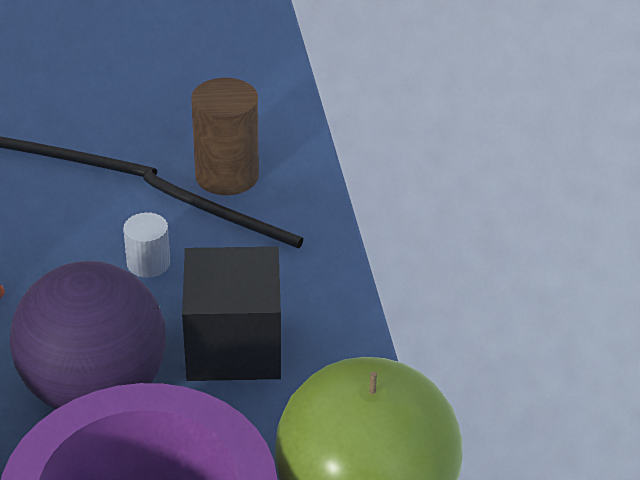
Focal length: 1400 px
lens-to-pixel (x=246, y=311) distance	23.8 in
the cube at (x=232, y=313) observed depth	23.8 in
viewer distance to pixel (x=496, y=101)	91.3 in
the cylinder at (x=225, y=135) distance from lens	27.7 in
